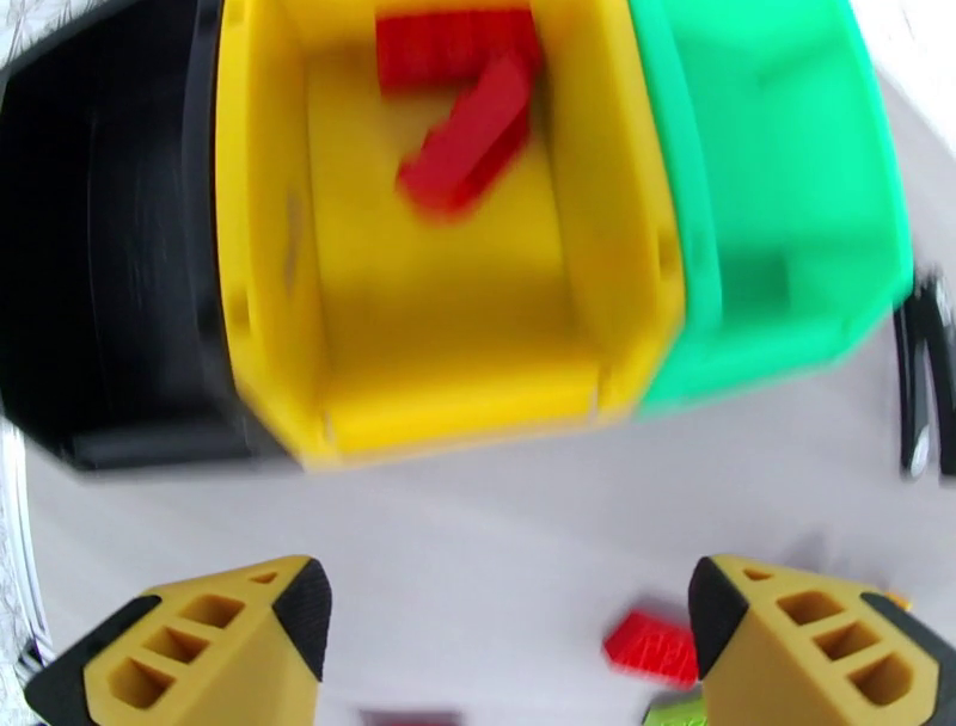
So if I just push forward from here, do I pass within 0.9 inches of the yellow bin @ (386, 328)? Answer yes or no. no
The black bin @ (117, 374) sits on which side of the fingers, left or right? left
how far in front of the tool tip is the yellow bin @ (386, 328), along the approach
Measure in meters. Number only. 0.120
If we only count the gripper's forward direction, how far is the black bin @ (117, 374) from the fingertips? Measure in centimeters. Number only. 9.9
